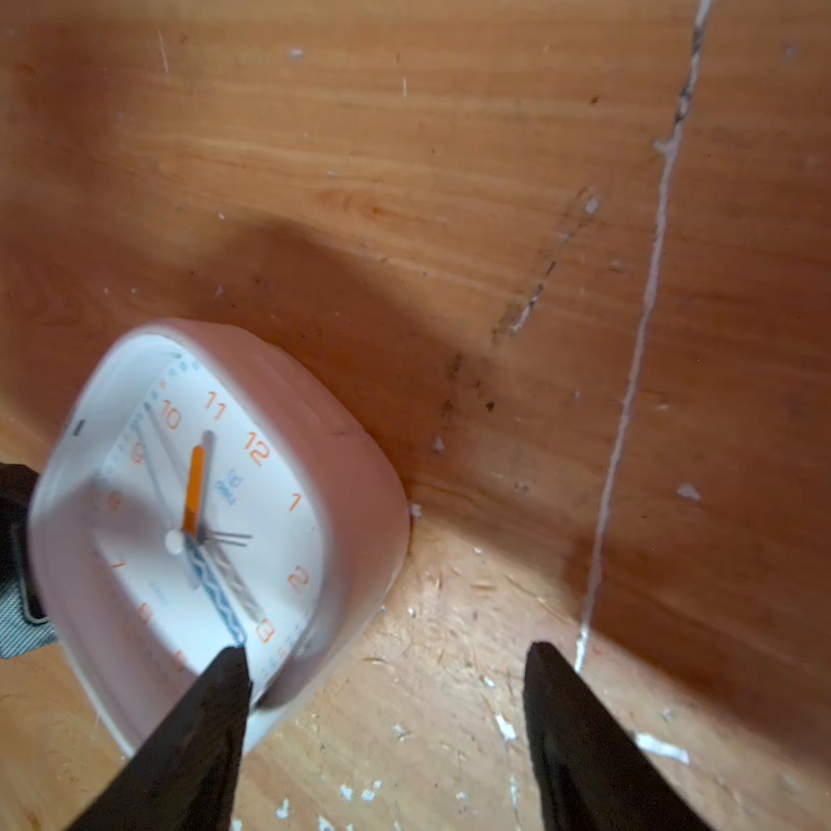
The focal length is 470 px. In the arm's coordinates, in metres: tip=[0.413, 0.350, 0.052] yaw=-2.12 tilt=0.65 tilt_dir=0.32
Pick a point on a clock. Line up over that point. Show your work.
Clock: pixel (220, 503)
Where the gripper would land: (455, 603)
Offset right in the image ≈ -0.065 m
Offset up in the image ≈ 0.021 m
Image right, in the arm's axes = (cos(yaw), sin(yaw)) = (cos(-2.12), sin(-2.12)) = (-0.522, -0.853)
Image up, in the arm's axes = (-sin(yaw), cos(yaw)) = (0.853, -0.522)
Move = offset right × image right + offset up × image up = -0.065 × (-0.522, -0.853) + 0.021 × (0.853, -0.522) = (0.052, 0.044) m
New position = tip + move = (0.413, 0.350) + (0.052, 0.044) = (0.465, 0.394) m
Distance to move = √(0.052² + 0.044²) = 0.068 m
Lined up already (within 0.02 m)? 0.068 ≥ 0.02, so no
